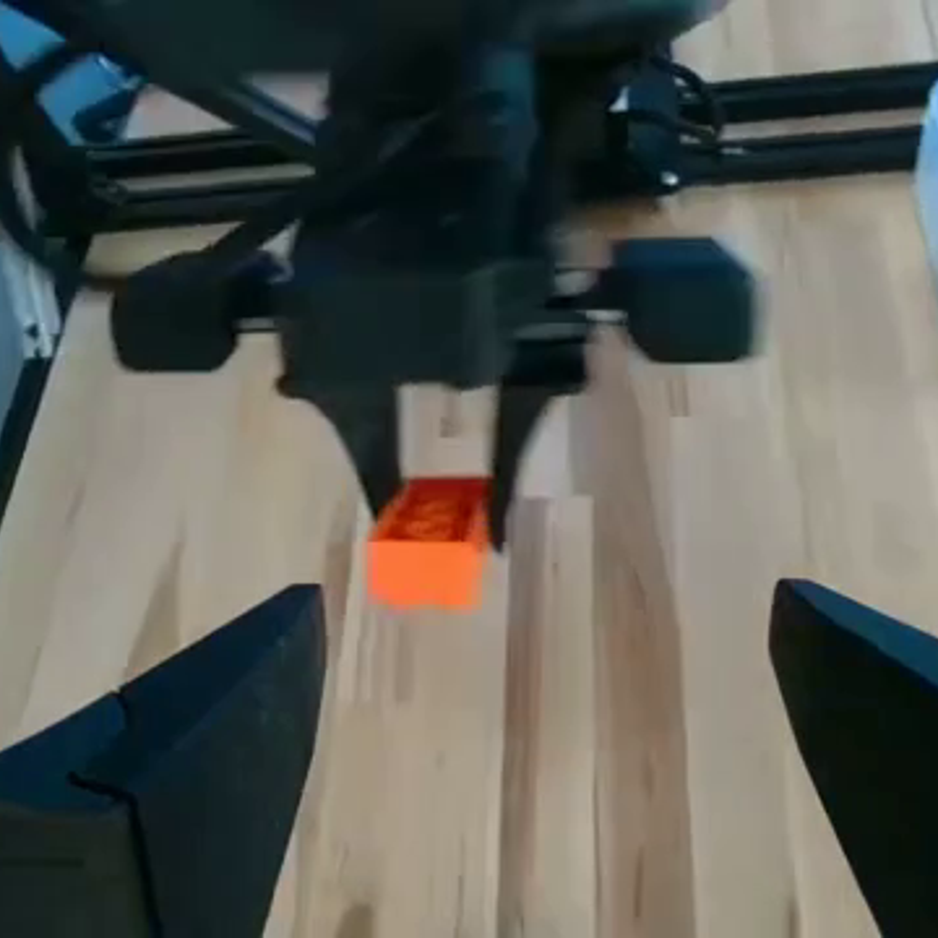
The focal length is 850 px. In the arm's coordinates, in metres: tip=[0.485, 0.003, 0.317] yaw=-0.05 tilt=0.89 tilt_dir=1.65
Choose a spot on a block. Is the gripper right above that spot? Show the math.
Block: at (428, 543)
Spot straight below the gripper: (614, 861)
Error right in the picture ~ -0.048 m
Error up in the picture ~ 0.077 m
Picture right, in the arm's axes = (cos(yaw), sin(yaw)) = (cos(-0.05), sin(-0.05)) = (0.999, -0.050)
Picture up, in the arm's axes = (-sin(yaw), cos(yaw)) = (0.050, 0.999)
Move = error right * picture right + error up * picture up = -0.048 * (0.999, -0.050) + 0.077 * (0.050, 0.999) = (-0.044, 0.079) m
New position = tip + move = (0.485, 0.003) + (-0.044, 0.079) = (0.441, 0.082) m
Distance to move = sqrt((-0.044)**2 + 0.079**2) = 0.090 m
Lined up (within 0.02 m)? 0.090 >= 0.02, so no
